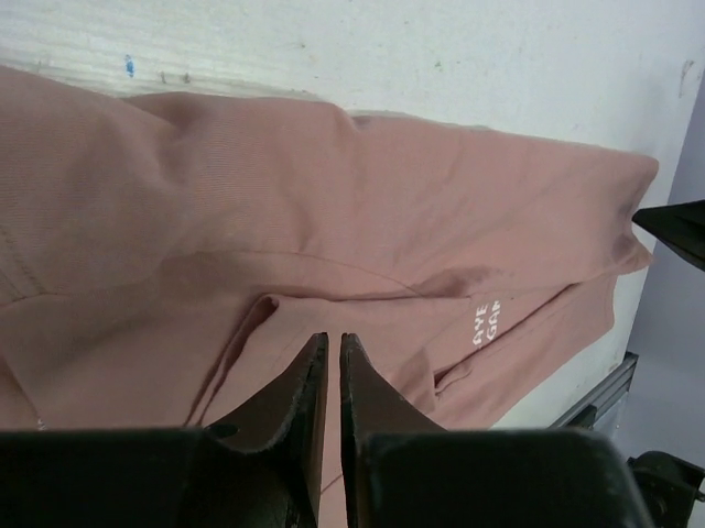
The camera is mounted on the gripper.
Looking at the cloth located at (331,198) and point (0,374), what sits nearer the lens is point (0,374).
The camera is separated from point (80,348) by 6 in.
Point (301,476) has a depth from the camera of 2 in.
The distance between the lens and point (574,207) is 15 in.
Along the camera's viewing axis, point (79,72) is 5 in out.
